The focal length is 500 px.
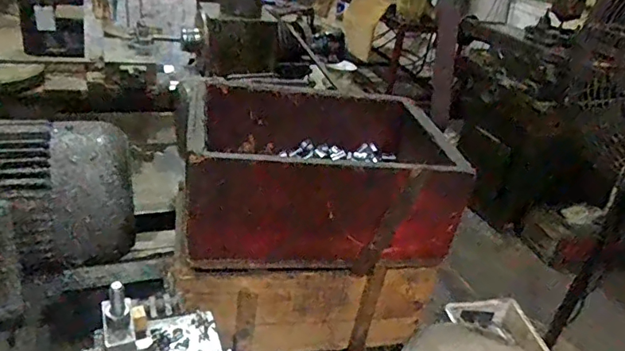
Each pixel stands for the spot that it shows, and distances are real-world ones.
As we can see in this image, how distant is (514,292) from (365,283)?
185.1cm

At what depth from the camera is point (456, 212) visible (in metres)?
0.653

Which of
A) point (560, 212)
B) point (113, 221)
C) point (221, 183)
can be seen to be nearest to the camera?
point (221, 183)

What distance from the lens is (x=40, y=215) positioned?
0.581 m

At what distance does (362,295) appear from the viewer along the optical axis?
698mm

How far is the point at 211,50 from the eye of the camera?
4.168 ft

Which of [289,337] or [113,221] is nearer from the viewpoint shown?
[113,221]

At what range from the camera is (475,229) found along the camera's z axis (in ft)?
7.896

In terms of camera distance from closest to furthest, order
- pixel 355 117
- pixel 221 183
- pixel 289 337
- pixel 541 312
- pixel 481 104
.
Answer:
pixel 221 183, pixel 289 337, pixel 355 117, pixel 541 312, pixel 481 104

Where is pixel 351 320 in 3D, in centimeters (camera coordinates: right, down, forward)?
(5.6, 20.7, 71.8)

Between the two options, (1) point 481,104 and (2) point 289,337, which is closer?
(2) point 289,337

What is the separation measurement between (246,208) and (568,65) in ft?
6.208

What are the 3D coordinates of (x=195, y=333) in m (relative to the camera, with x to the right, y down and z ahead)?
(-0.115, 0.156, 0.495)

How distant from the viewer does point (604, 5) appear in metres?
1.155

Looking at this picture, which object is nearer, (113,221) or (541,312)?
(113,221)

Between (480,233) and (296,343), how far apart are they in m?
1.862

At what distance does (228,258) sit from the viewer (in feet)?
2.021

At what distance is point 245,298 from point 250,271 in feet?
0.142

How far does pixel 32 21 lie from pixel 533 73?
2431 mm

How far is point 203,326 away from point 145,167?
75.0cm

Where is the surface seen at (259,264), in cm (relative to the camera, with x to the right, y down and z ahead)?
(-6.6, 11.2, 63.1)

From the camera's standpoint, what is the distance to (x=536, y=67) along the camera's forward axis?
2.253 meters

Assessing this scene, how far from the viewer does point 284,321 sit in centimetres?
69.1
